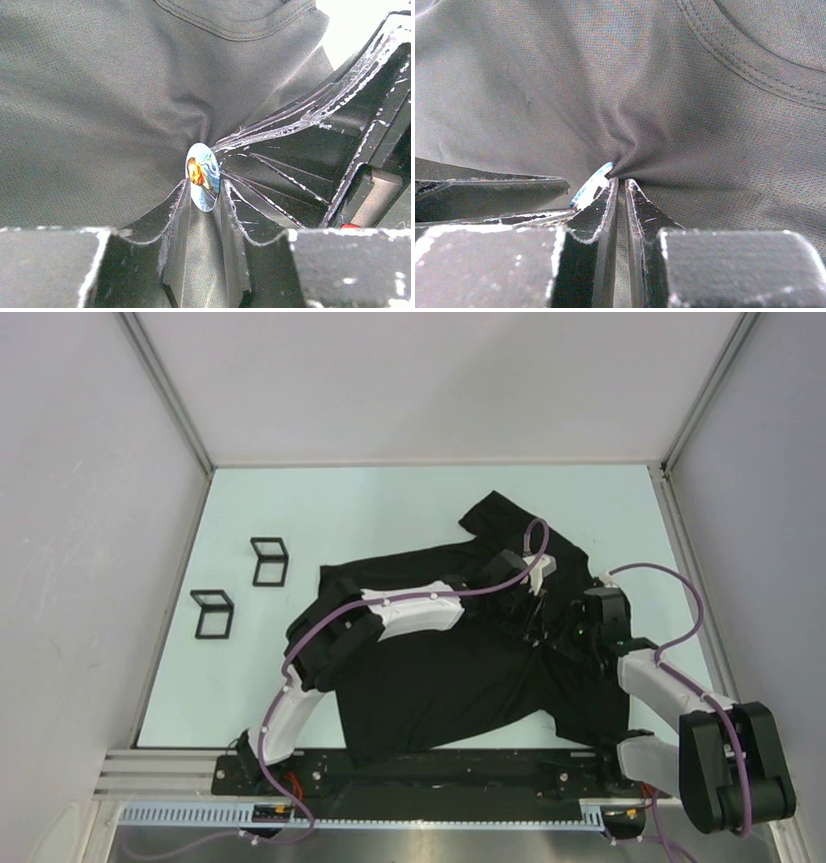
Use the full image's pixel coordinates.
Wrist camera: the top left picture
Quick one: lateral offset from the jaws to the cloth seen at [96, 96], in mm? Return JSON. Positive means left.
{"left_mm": 63}
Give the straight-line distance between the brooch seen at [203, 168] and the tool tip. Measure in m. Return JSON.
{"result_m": 0.011}
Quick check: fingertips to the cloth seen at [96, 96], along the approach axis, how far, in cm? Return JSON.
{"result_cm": 3.9}
